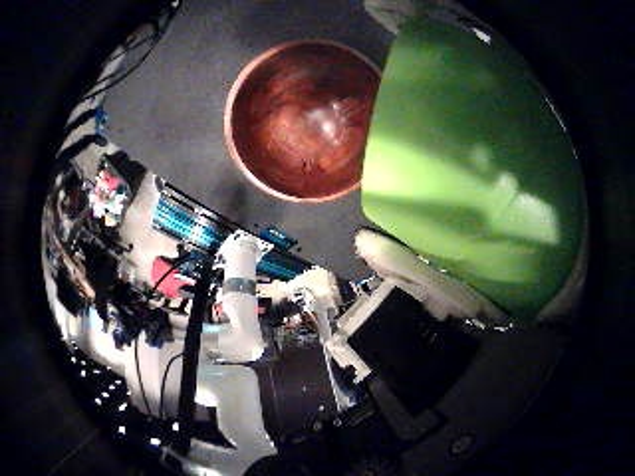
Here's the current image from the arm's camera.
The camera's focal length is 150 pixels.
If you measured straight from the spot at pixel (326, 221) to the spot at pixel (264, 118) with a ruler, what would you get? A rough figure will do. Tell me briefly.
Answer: Approximately 235 millimeters.
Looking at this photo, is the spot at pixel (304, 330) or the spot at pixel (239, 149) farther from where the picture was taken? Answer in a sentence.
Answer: I think the spot at pixel (304, 330).
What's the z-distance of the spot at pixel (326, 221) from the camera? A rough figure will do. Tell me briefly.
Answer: About 339 millimeters.
